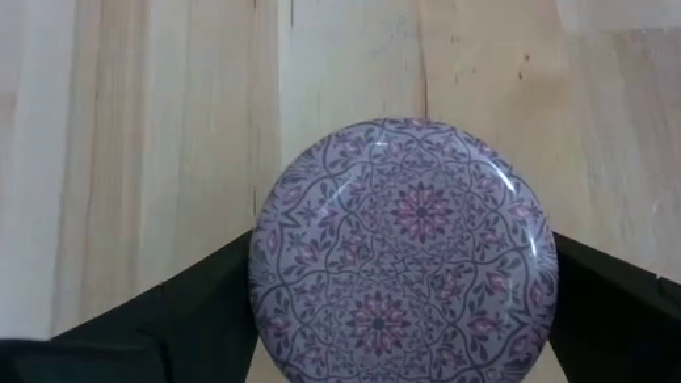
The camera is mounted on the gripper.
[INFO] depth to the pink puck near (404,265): 8 cm
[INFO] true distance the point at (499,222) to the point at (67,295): 13 cm
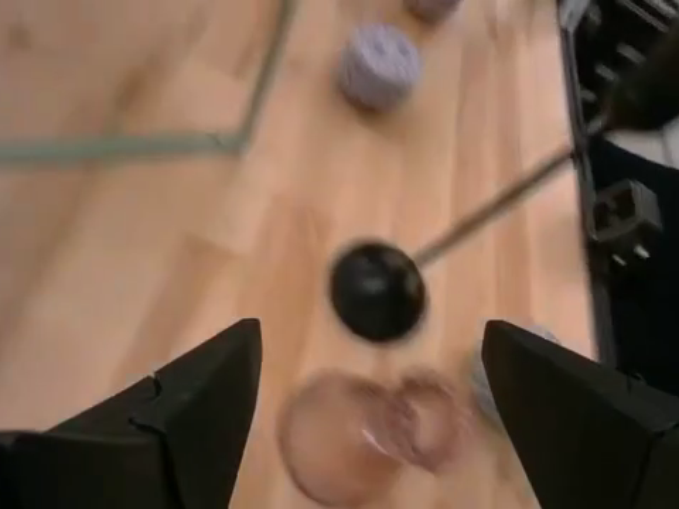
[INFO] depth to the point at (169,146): 24 cm
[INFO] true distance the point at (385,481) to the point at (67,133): 23 cm
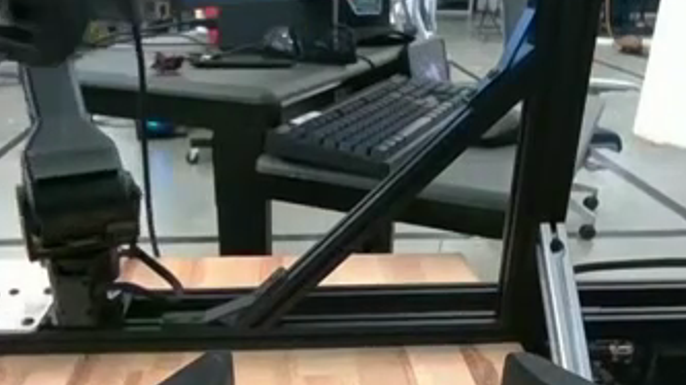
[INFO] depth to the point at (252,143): 81 cm
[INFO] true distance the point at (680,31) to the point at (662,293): 342 cm
